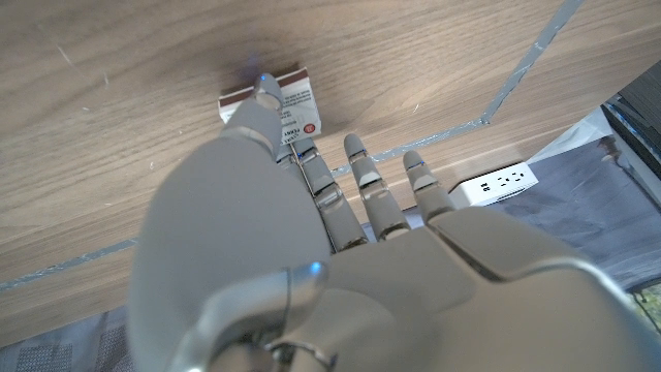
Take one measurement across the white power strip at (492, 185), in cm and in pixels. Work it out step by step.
True size ≈ 5.2 cm
Edges: (488, 173), (497, 200)
Apparent size = √((497 - 488)² + (200 - 173)²) = 28 px
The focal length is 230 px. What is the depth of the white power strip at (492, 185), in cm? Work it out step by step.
Distance = focal length · true size / apparent size = 230 · 5.2 / 28 = 42.7 cm
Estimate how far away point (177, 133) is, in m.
0.152
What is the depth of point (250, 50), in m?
0.120
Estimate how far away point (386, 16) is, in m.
0.126
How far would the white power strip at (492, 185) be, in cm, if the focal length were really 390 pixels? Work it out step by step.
Distance = focal length · true size / apparent size = 390 · 5.2 / 28 = 72.4 cm
